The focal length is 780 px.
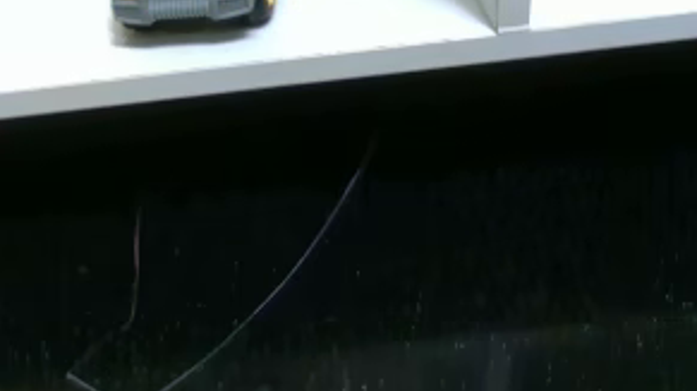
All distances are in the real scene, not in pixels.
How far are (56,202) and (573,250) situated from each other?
0.822 feet

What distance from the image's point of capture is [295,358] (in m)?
0.299

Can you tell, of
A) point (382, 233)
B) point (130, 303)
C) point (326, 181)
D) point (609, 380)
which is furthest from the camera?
point (326, 181)

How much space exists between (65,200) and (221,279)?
11.0 cm

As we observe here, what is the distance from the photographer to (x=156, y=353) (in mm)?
305

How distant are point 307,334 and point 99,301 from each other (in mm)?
94

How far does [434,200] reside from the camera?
1.214ft

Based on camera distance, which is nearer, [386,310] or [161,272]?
[386,310]

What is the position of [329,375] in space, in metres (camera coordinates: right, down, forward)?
(-0.008, 0.066, 0.291)

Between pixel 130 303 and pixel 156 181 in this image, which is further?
pixel 156 181

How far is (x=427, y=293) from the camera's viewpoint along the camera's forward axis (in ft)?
1.054

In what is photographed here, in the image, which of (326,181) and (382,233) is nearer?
(382,233)

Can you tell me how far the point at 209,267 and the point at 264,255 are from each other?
2.5 centimetres

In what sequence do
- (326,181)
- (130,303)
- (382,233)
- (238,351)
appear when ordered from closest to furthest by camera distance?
(238,351)
(130,303)
(382,233)
(326,181)

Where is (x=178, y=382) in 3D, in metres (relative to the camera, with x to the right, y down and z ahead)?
(-0.064, 0.070, 0.293)

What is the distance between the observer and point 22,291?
0.338 metres

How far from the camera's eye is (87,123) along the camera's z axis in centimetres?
44.7

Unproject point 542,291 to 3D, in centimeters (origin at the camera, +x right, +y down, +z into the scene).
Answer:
(7.6, 3.7, 31.8)

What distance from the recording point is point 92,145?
0.429 meters

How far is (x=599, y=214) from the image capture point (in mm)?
352

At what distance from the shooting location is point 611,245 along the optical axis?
0.336 meters

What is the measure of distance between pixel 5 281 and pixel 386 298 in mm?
172

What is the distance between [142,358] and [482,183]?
6.96 inches
